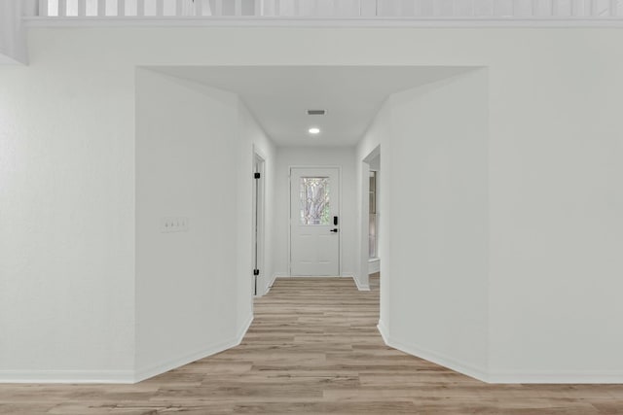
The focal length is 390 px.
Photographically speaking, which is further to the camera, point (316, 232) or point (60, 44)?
point (316, 232)

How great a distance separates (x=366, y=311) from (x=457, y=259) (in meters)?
1.88

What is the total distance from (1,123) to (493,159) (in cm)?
355

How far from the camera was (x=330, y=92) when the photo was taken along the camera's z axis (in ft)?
11.3

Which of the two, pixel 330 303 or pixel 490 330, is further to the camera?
pixel 330 303

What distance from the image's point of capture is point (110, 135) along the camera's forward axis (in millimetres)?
2801

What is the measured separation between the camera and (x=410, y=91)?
3355 mm

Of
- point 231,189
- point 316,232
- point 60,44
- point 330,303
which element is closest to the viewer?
point 60,44

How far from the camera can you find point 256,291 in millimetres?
5316

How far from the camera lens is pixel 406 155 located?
3393 millimetres

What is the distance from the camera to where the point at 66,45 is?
279cm

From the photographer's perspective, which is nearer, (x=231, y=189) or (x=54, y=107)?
(x=54, y=107)

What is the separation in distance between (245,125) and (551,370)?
3.35 metres

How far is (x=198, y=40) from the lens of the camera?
111 inches

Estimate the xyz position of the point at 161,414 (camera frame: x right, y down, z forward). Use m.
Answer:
(-0.92, 1.26, 2.37)

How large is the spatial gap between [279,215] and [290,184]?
22.7 inches

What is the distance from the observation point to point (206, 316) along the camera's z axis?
3273 millimetres

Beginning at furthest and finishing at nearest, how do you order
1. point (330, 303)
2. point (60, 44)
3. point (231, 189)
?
point (330, 303)
point (231, 189)
point (60, 44)

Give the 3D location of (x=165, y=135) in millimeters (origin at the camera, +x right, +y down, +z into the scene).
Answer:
(-1122, -556, 2990)

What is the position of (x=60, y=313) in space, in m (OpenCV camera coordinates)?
(-1.81, 0.77, 2.80)

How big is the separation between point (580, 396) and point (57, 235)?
3.79 metres

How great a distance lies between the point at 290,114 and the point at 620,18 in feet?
9.43

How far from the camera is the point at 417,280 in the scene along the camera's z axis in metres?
3.28
